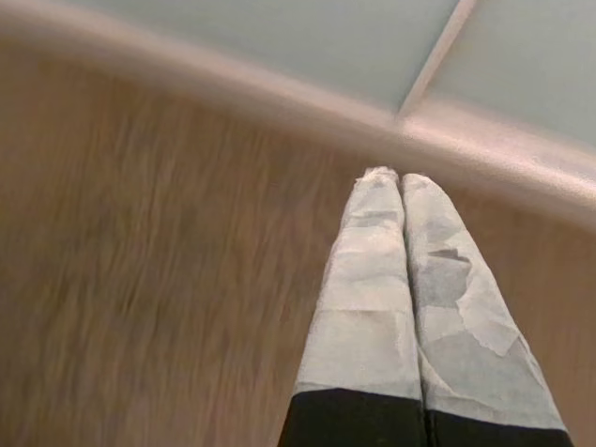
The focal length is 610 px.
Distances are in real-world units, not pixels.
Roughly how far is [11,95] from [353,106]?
407mm

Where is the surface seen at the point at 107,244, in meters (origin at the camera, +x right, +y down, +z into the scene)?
(-0.214, 0.024, 0.698)

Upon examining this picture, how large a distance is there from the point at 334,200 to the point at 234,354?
22.0 centimetres

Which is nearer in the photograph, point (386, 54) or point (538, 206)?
point (386, 54)

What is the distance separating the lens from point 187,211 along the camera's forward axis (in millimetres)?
723

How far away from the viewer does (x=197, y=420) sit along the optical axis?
65.0cm

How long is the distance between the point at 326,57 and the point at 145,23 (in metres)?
0.22

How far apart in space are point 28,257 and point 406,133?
45.0cm

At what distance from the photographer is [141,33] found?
711 millimetres

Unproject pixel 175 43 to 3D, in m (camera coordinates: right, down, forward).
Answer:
(-0.142, -0.209, 0.711)

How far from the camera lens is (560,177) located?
0.70 meters

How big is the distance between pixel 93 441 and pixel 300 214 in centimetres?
33.4

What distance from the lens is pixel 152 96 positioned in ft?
2.51

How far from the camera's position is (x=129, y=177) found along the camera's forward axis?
727 millimetres

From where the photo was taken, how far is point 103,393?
2.120ft

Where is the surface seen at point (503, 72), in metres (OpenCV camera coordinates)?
(0.201, -0.147, 0.577)

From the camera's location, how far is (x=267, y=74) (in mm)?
716

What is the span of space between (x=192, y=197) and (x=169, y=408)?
24.0cm

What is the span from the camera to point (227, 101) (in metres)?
0.76
